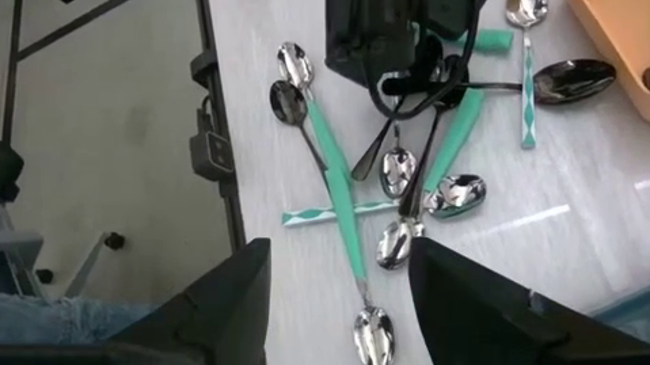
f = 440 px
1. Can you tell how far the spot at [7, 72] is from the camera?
It's about 222.4 centimeters away.
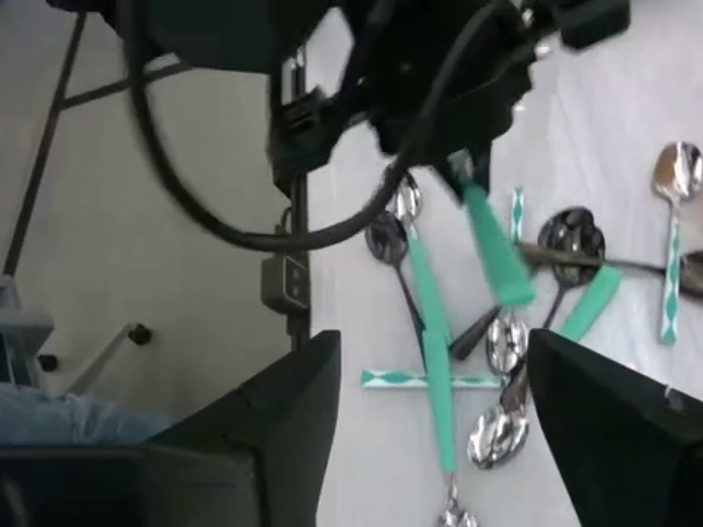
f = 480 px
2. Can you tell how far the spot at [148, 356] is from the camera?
It's about 156.8 centimeters away.
